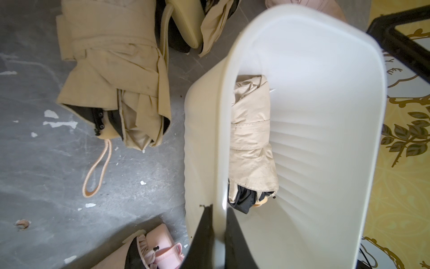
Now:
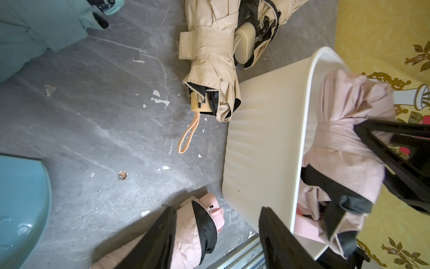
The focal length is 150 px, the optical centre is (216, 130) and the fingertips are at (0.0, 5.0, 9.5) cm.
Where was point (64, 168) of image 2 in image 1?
out of view
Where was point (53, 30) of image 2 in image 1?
out of view
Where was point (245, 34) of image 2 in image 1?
[175, 1]
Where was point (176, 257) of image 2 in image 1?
out of view
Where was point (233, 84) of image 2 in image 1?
[151, 93]
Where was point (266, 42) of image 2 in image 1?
[221, 8]
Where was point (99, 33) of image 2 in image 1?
out of view
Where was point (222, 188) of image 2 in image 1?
[186, 213]
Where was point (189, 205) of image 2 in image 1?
[125, 248]
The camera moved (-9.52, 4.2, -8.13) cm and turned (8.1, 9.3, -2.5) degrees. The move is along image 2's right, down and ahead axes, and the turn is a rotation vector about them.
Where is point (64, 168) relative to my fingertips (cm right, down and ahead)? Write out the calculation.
Same point in image 1: out of view, so can't triangulate
Estimated depth: about 14.9 cm
Right of the camera: about -15.1 cm
Down from the camera: about 3.5 cm
Offset = (right, down, depth) - fingertips = (-15.1, 3.5, 14.9) - (0.0, 5.0, 9.5) = (-15.1, -1.5, 5.4) cm
Between the fingers? no
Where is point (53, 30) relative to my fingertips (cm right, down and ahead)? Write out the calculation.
Same point in image 1: out of view, so can't triangulate
Estimated depth: about 11.5 cm
Right of the camera: about -12.5 cm
Down from the camera: about -7.2 cm
Offset = (right, down, depth) - fingertips = (-12.5, -7.2, 11.5) - (0.0, 5.0, 9.5) = (-12.5, -12.2, 2.0) cm
Between the fingers? no
